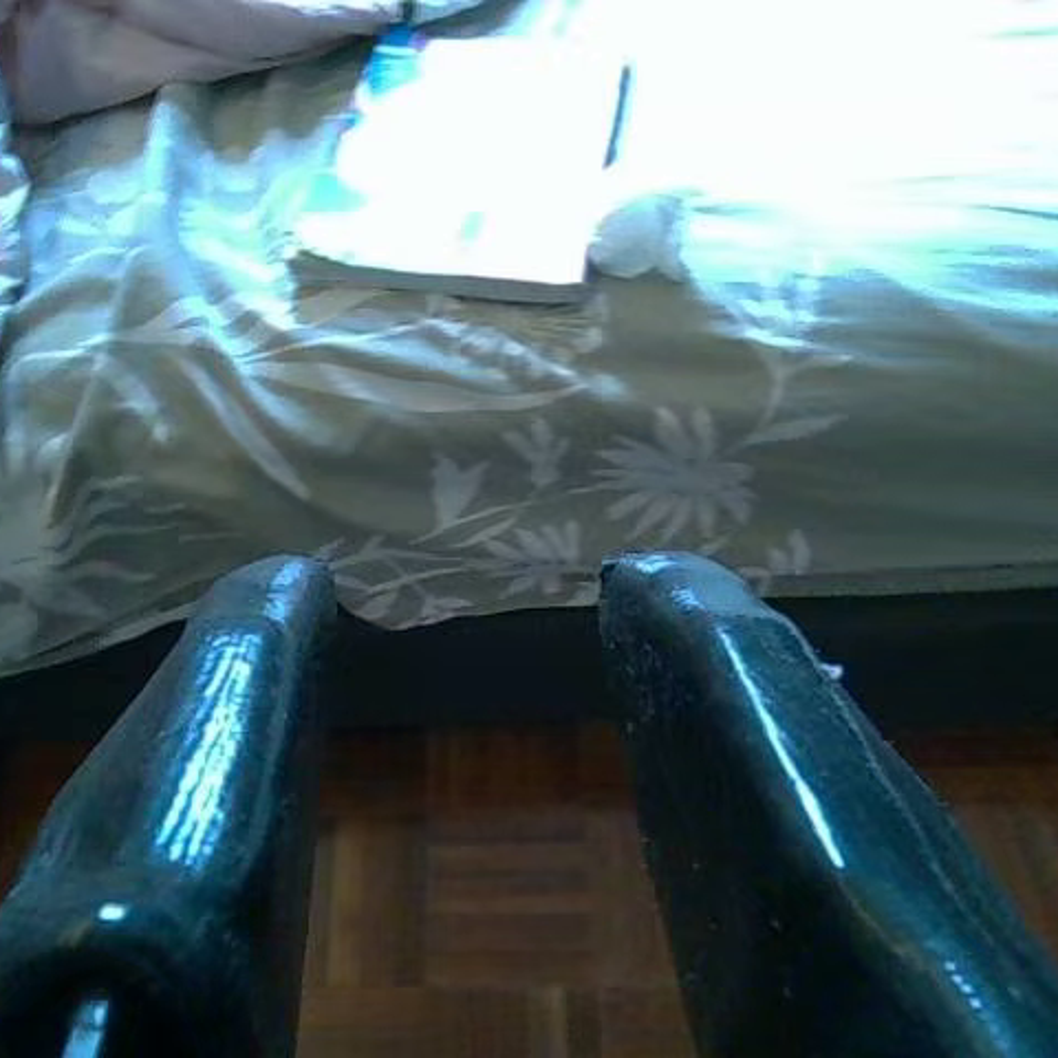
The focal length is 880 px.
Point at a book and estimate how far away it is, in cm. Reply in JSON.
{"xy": [457, 181], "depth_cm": 47.0}
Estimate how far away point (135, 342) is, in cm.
45.5
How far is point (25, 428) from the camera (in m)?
0.460
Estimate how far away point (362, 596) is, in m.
0.544
